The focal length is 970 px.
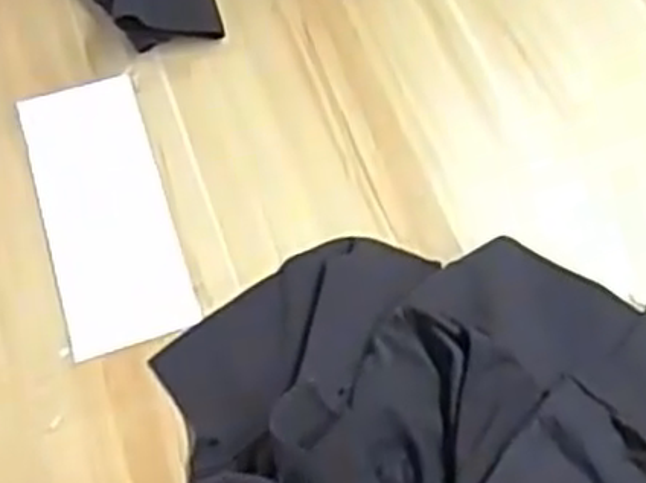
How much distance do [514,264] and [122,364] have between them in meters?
0.242

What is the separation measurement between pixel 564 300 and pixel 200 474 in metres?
0.232

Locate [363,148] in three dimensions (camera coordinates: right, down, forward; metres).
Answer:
(0.028, -0.066, 0.680)

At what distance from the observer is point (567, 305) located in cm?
58.5

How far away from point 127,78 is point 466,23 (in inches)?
9.64

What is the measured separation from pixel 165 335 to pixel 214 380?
0.042 meters

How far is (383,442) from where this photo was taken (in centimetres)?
53.5

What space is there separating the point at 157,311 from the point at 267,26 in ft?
0.721

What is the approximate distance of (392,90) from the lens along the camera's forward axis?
0.683 meters

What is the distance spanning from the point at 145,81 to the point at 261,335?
20.2cm

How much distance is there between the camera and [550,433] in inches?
21.49

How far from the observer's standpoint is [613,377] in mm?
568

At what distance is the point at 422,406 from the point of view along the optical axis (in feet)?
1.800

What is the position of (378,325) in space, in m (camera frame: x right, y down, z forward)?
(0.032, 0.047, 0.565)

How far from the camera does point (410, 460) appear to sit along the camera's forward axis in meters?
0.534

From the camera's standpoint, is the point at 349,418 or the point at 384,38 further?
the point at 384,38

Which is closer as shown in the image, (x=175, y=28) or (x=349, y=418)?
(x=349, y=418)

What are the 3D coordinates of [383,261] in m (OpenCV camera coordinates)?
(0.037, 0.011, 0.598)

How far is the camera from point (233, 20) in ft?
2.207

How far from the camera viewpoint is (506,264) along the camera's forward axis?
1.950ft
